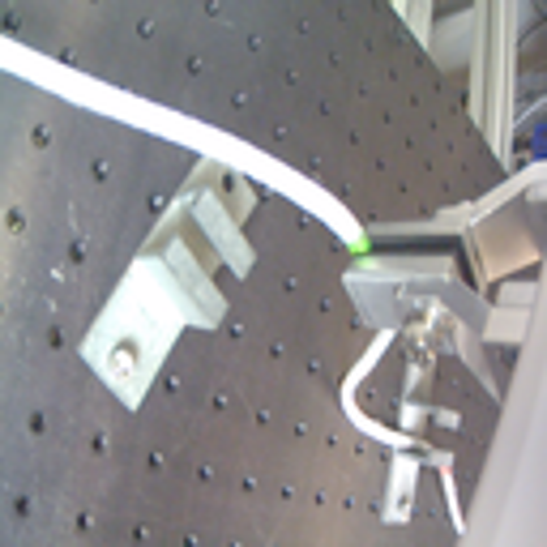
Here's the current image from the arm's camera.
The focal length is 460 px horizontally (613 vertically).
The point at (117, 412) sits 17 cm from the camera.
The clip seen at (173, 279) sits 15 cm from the camera.
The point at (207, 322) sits 16 cm from the camera.
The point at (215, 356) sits 19 cm from the camera.
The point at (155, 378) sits 18 cm from the camera.
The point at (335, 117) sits 24 cm from the camera.
